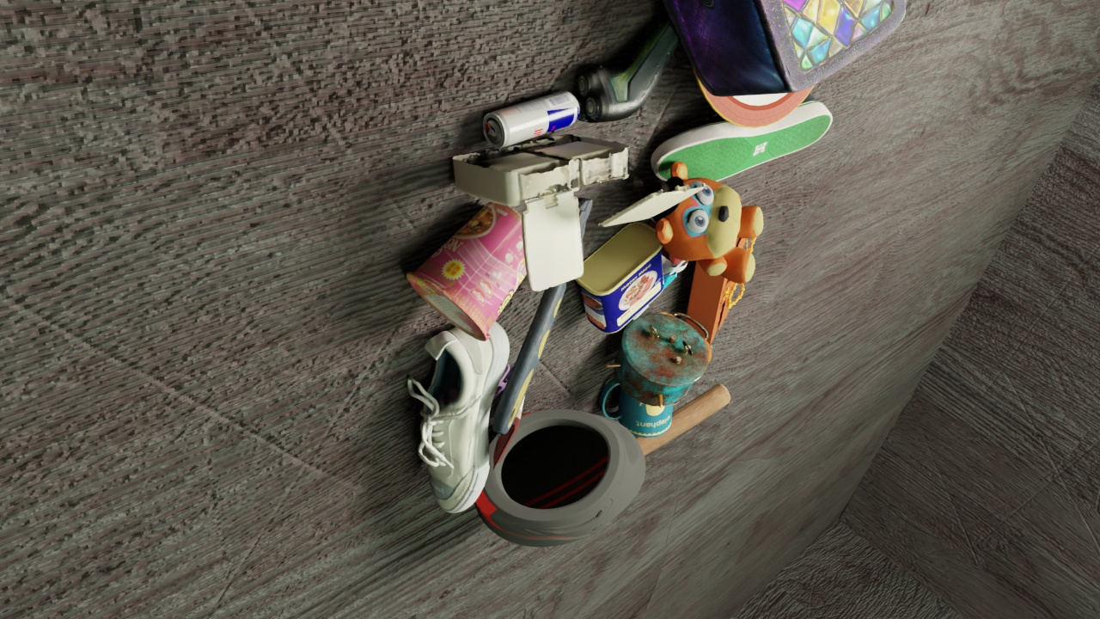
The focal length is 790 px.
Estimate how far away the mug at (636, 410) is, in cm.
117.5
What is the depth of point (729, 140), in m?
0.907
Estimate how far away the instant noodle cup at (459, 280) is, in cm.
75.0
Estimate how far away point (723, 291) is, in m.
1.123
